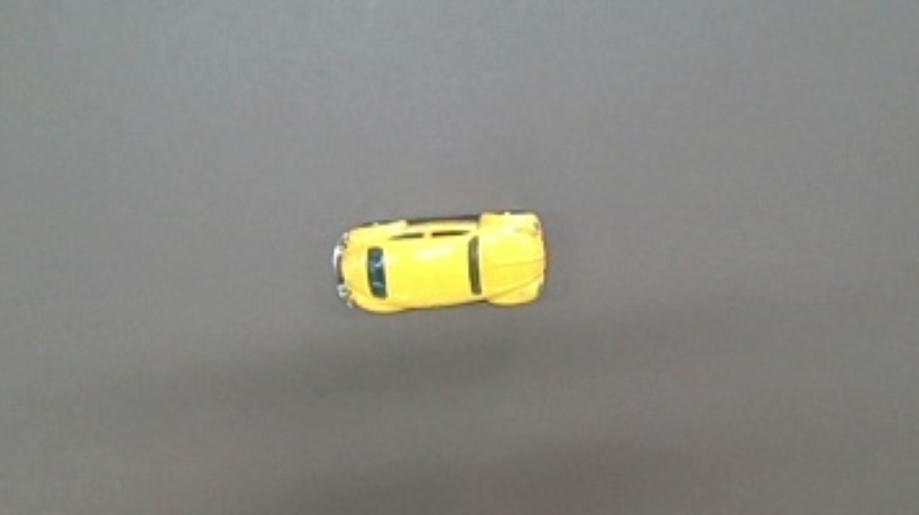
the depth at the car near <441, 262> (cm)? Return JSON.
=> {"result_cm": 50.5}
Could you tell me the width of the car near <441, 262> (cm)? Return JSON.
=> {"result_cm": 4.4}
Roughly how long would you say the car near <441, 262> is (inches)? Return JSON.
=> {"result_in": 4.3}
